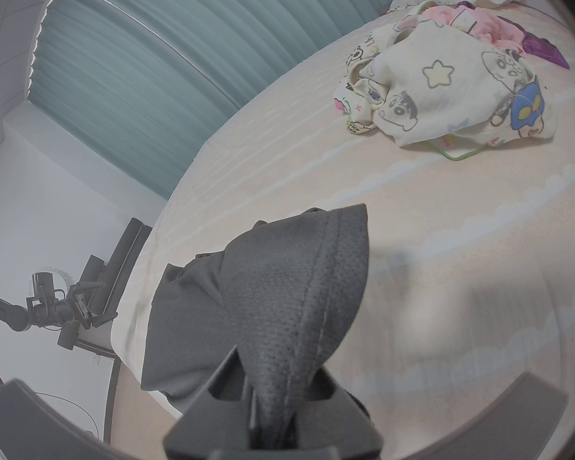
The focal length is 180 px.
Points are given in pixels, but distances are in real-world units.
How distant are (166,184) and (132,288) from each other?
1954 millimetres

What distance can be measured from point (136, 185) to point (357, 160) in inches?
103.97

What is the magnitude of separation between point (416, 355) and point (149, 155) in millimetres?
2424

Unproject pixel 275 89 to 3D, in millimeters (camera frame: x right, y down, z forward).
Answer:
(-38, -645, 728)

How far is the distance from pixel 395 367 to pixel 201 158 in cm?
108.2

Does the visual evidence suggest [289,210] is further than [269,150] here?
No

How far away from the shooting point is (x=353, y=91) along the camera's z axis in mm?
213

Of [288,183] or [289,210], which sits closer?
[289,210]

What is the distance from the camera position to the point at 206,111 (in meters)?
1.358

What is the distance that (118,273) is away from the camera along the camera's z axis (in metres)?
1.466

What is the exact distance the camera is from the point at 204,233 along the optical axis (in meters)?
0.331

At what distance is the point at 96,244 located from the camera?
55.10 inches

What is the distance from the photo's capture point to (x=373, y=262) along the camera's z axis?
0.127m

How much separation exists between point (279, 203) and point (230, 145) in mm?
477

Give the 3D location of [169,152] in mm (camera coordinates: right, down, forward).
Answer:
(-1250, -853, 1655)

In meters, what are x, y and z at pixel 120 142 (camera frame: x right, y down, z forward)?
(-1.814, -0.994, 1.433)

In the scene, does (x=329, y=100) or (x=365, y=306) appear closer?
(x=365, y=306)

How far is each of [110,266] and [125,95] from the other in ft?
5.730

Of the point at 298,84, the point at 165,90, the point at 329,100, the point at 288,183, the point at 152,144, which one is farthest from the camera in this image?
the point at 152,144

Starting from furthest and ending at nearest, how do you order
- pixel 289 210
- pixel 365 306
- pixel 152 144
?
pixel 152 144 > pixel 289 210 > pixel 365 306

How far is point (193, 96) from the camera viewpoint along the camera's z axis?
1238mm

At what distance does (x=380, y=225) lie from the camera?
0.453 feet

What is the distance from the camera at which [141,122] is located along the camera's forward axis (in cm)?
133.3
